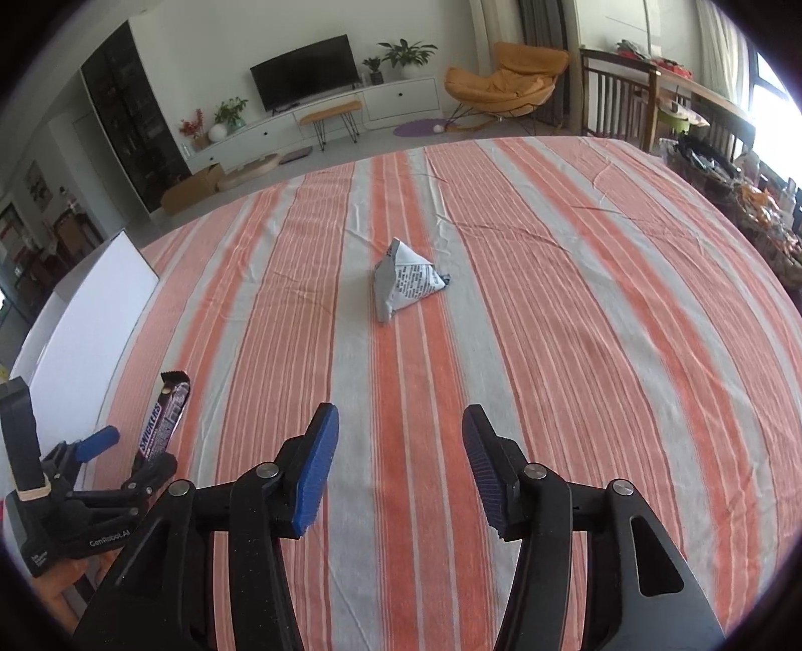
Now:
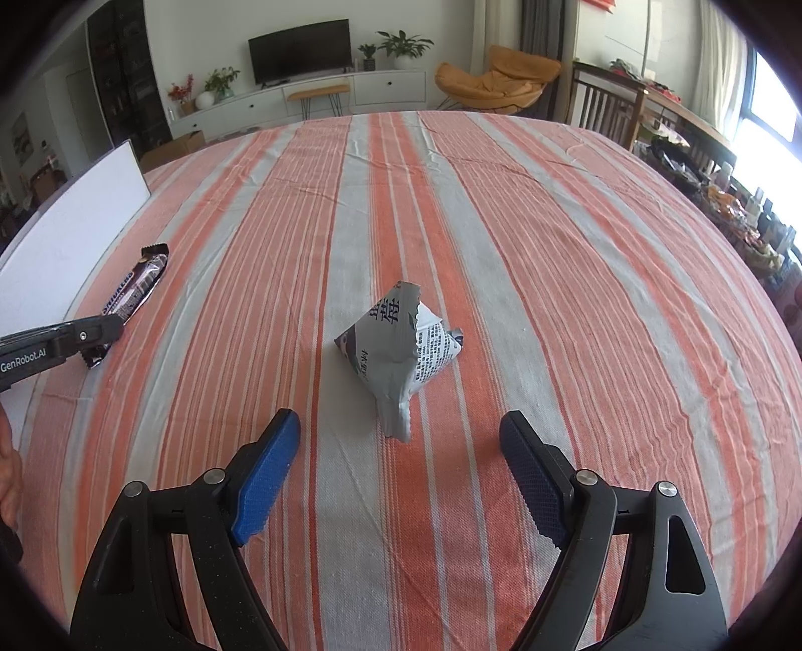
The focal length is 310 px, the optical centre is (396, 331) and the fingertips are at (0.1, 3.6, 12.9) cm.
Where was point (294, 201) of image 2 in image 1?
[293, 313]
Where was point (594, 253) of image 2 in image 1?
[624, 363]
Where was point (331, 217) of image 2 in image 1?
[329, 343]
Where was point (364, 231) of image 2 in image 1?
[364, 366]
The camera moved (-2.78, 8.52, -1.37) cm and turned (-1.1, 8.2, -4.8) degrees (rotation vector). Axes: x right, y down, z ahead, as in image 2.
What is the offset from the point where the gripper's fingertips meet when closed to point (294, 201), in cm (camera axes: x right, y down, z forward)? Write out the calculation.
Match in image 1: (293, 313)
Lens distortion: too large to triangulate
Depth ≈ 24.2 cm
Right of the camera ≈ -8.8 cm
Down from the camera ≈ -11.4 cm
From the fingertips = (right, down, depth) - fingertips = (-8.8, -11.4, 24.2) - (0.1, 3.6, 12.9) = (-8.9, -15.0, 11.3) cm
Between the fingers? no
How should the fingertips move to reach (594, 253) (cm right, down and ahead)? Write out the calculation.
Match in image 1: (624, 363)
Lens distortion: too large to triangulate
Depth ≈ 18.9 cm
Right of the camera ≈ 14.6 cm
Down from the camera ≈ -5.8 cm
From the fingertips = (right, down, depth) - fingertips = (14.6, -5.8, 18.9) - (0.1, 3.6, 12.9) = (14.5, -9.4, 6.0) cm
Between the fingers? no
